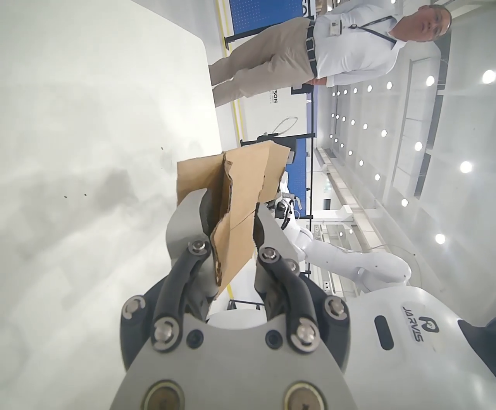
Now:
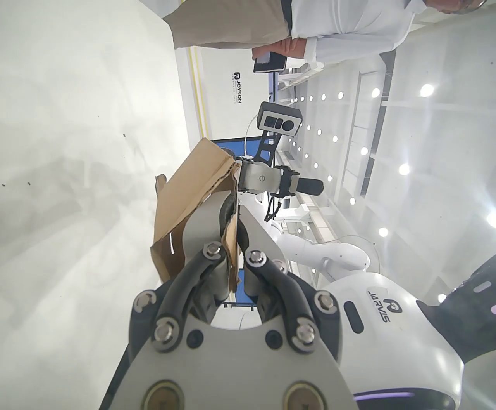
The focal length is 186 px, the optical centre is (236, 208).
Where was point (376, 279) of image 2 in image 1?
[416, 294]
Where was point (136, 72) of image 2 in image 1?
[172, 91]
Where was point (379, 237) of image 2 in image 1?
[435, 244]
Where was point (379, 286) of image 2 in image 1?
[416, 302]
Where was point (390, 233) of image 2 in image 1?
[448, 240]
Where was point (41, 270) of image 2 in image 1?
[94, 264]
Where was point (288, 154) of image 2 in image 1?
[329, 151]
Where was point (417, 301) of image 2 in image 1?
[460, 321]
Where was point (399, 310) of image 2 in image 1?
[435, 329]
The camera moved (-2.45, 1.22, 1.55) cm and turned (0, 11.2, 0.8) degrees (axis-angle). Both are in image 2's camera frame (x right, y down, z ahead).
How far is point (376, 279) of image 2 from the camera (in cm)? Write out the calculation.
Same point in image 1: (416, 294)
Lens distortion: too large to triangulate
Estimated depth ≈ 43.1 cm
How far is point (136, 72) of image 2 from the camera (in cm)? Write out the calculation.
Same point in image 1: (172, 91)
Lens distortion: too large to triangulate
Estimated depth ≈ 36.6 cm
